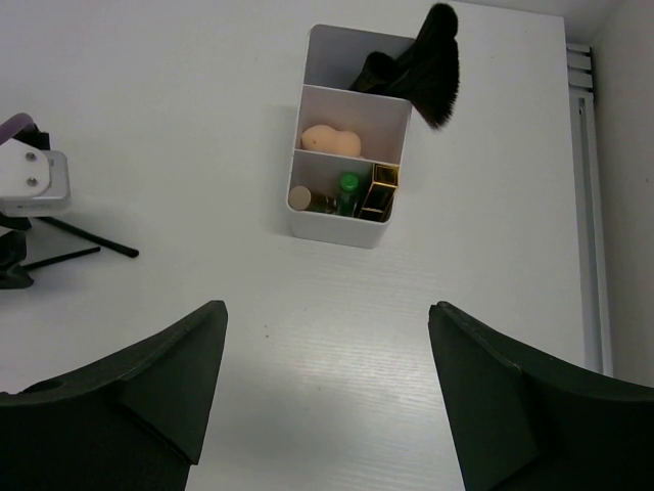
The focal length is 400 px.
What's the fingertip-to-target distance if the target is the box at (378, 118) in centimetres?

26.1 cm

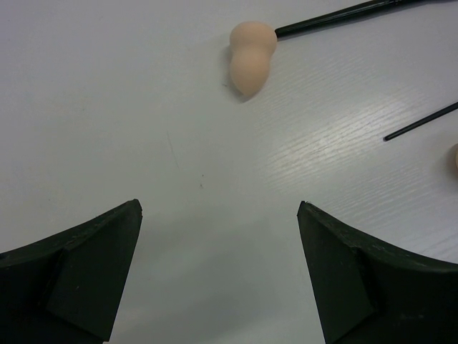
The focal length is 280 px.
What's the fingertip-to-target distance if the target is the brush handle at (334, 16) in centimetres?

20.8 cm

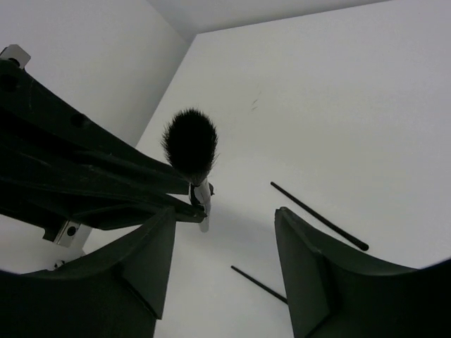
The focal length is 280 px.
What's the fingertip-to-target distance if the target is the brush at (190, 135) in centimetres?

6.7 cm

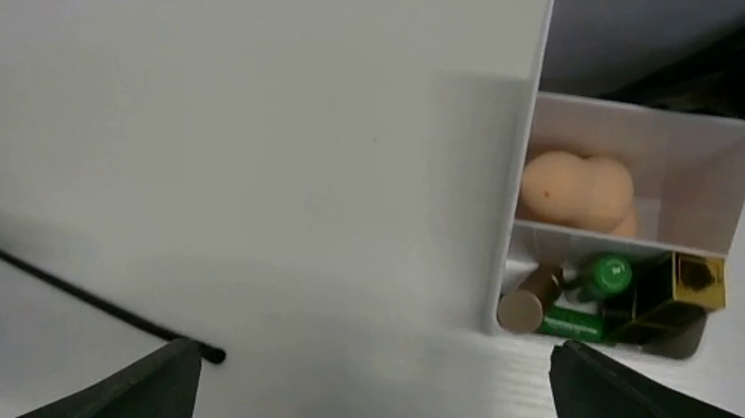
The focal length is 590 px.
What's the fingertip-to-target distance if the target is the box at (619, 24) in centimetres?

20.3 cm

